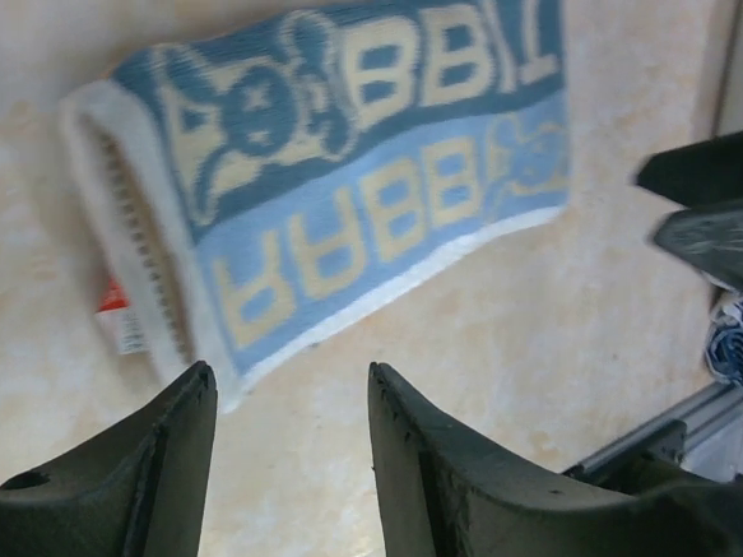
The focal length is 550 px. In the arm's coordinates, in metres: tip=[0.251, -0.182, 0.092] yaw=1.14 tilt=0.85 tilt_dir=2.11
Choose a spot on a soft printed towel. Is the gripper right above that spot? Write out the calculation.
Soft printed towel: pixel (316, 149)
Spot straight below the gripper: (192, 326)
Gap right in the image ≈ 0.050 m
Gap up in the image ≈ 0.066 m
Image right, in the arm's axes = (cos(yaw), sin(yaw)) = (cos(1.14), sin(1.14)) = (0.418, 0.909)
Image up, in the arm's axes = (-sin(yaw), cos(yaw)) = (-0.909, 0.418)
Move = gap right × image right + gap up × image up = 0.050 × (0.418, 0.909) + 0.066 × (-0.909, 0.418) = (-0.039, 0.073) m
Target = tip + move = (0.251, -0.182) + (-0.039, 0.073) = (0.212, -0.109) m
Distance to move = √((-0.039)² + 0.073²) = 0.083 m
Lined up (within 0.02 m)? 0.083 ≥ 0.02, so no
